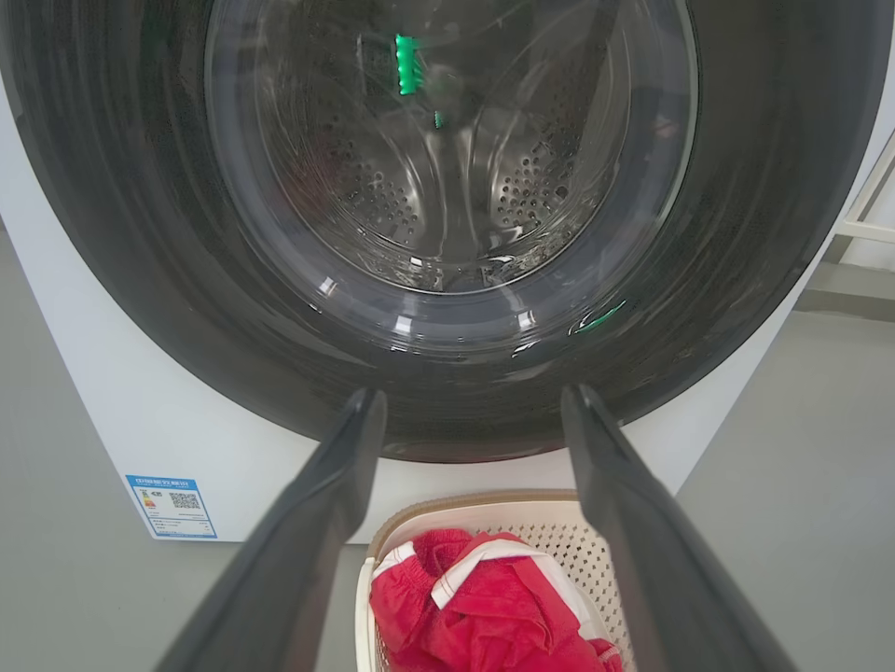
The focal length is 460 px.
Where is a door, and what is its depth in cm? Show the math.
Pixel: (109, 233)
Endpoints: (66, 231), (829, 231)
Size in pixels = 829 - 66 = 763 px
Real size ~ 47.2 cm
Distance from the camera = focal length * real size / size in pixels = 460 * 47.2 / 763 = 28.5 cm
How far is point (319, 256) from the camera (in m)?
0.354
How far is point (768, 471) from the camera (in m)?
0.733
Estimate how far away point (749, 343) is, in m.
0.398
